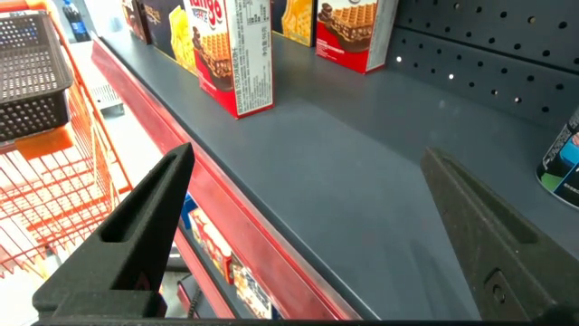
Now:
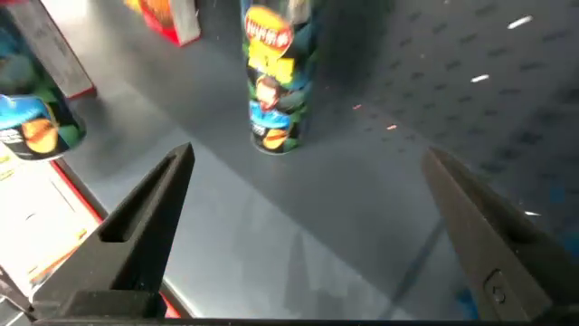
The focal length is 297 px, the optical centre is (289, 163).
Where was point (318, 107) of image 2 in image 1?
out of view
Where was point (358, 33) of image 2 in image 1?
out of view
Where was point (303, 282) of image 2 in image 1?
out of view
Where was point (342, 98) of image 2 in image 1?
out of view
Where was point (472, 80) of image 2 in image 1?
out of view
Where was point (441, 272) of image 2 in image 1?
out of view
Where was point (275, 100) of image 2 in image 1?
out of view
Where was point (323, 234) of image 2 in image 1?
out of view
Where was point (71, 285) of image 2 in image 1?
on the gripper
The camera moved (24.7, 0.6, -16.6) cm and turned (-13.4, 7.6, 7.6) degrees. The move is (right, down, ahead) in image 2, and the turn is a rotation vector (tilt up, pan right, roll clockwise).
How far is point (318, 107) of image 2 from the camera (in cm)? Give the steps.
Same point in image 1: out of view, so can't triangulate
Estimated depth ≈ 39.7 cm
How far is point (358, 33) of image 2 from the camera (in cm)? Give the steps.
Same point in image 1: out of view, so can't triangulate
Estimated depth ≈ 31.9 cm
